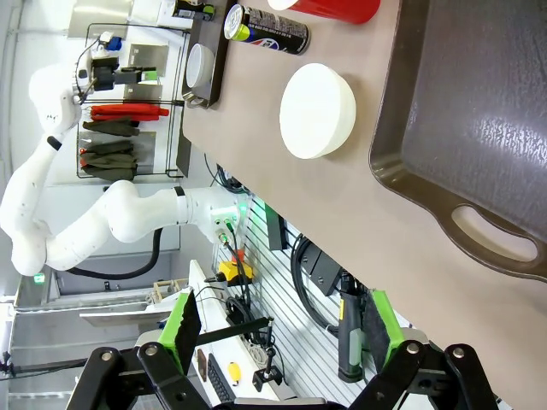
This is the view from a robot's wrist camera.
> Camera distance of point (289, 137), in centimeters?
Along the camera's viewing axis, point (289, 137) is 37.6 cm out.
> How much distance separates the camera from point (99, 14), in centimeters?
The estimated depth of point (99, 14) from the camera is 293.9 cm.
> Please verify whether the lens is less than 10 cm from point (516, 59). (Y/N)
N
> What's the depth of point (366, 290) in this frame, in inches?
Point (366, 290) appears at a camera distance of 20.1 in.
